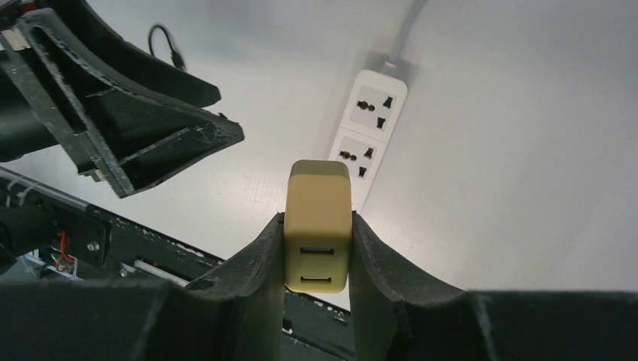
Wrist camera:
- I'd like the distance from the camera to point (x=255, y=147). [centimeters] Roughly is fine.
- Maybe 36 cm.
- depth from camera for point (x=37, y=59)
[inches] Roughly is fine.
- That's 6 in.
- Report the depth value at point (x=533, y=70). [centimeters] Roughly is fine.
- It's roughly 29 cm from the lens.
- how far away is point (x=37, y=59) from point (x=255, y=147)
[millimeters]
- Close to 214 mm.
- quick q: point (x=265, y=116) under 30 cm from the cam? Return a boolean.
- false
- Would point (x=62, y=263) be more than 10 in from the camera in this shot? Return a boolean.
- true
